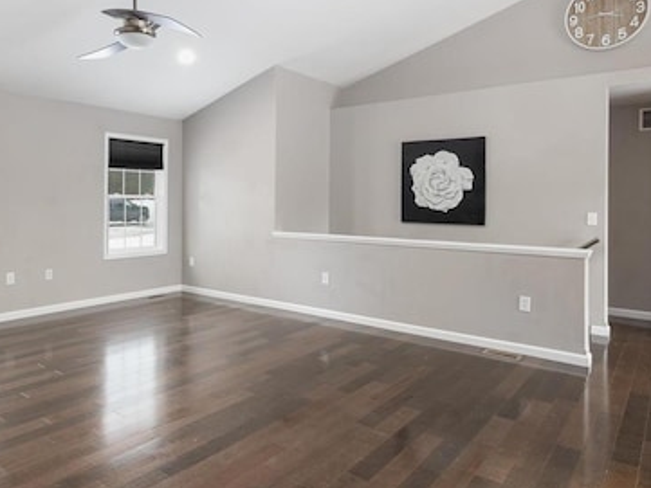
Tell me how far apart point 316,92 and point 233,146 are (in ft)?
4.32

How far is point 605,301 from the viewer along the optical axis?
5.25 m

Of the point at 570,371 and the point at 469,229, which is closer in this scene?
the point at 570,371

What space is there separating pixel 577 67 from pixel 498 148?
106 centimetres

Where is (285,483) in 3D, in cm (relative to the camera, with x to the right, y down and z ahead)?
(-20, 112, 242)

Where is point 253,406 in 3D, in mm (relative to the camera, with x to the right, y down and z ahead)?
(-482, 1033, 3259)

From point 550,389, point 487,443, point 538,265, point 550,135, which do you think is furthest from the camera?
point 550,135

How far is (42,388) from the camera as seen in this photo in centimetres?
334

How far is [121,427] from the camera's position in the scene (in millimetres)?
2859

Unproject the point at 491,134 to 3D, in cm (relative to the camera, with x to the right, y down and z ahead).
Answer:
(180, -124, 570)

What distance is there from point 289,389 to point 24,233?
3599 mm

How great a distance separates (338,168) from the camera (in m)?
6.82

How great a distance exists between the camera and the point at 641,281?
20.3ft

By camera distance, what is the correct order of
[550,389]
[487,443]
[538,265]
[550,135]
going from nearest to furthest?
[487,443], [550,389], [538,265], [550,135]

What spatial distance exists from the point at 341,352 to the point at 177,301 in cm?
273

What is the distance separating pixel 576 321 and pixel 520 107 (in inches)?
94.0

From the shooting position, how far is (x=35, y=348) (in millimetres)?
4166

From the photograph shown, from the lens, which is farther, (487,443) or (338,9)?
(338,9)

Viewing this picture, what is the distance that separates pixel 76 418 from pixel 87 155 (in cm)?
372

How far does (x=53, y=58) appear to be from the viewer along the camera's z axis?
14.5 feet

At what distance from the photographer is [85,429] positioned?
280 centimetres

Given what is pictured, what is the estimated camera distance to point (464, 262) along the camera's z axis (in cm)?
485

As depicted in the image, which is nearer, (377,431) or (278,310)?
(377,431)
